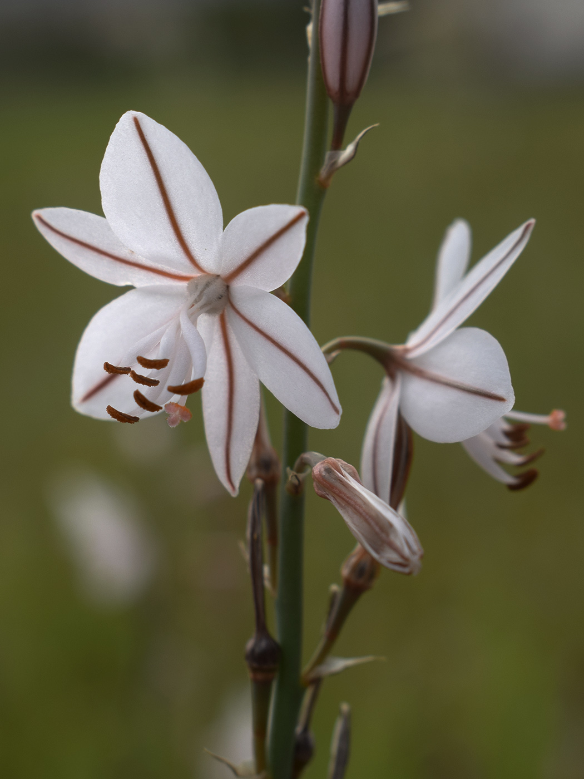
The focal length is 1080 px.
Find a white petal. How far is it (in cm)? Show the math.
Position in the image: (227, 401)
Endpoints: (221, 314), (237, 493)
Span in the image = sqrt((237 - 221)^2 + (493 - 314)^2) = 180 px
Actual span: about 1.2 cm
Depth = focal length * actual span / span in the image = 1080 * 1.2 / 180 = 7.2 cm
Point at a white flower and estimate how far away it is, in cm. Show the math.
Position in the image: (188, 298)
Endpoints: (107, 146), (251, 448)
Span in the image = sqrt((251 - 107)^2 + (448 - 146)^2) = 335 px
Actual span: about 2.1 cm
Depth = focal length * actual span / span in the image = 1080 * 2.1 / 335 = 6.8 cm
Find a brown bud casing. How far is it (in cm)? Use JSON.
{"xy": [368, 516], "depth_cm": 6.2}
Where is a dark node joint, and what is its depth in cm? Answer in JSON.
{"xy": [262, 656], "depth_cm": 6.9}
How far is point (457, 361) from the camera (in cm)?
6.9
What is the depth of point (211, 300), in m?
0.068
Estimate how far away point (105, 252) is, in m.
0.068
